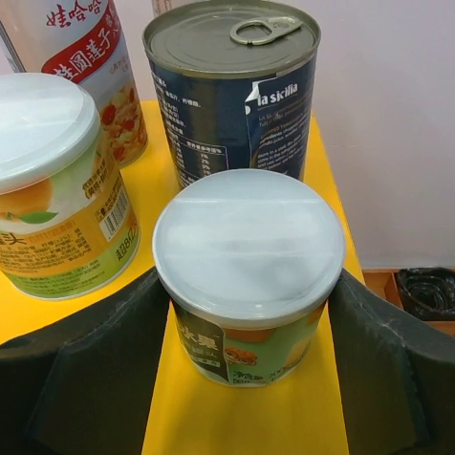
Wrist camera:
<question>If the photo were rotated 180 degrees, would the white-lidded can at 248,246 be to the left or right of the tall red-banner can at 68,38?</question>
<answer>left</answer>
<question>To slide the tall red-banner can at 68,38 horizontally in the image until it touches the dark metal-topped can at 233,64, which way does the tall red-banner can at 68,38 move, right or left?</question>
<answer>right</answer>
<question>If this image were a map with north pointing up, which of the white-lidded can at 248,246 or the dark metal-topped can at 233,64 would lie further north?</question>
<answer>the dark metal-topped can</answer>
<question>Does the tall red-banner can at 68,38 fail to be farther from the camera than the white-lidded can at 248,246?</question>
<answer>no</answer>
